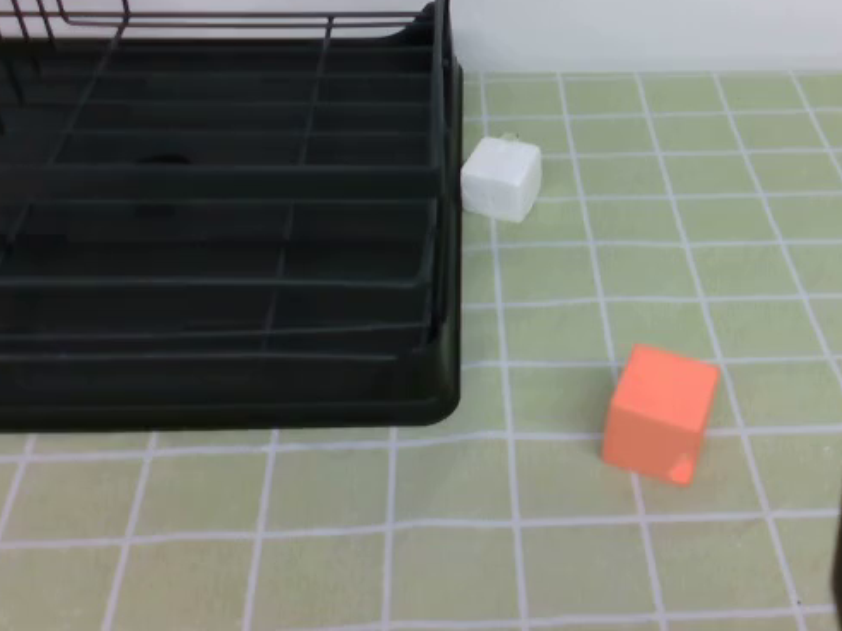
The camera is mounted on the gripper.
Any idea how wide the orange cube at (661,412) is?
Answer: 36 millimeters
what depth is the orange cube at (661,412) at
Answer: 386 millimeters
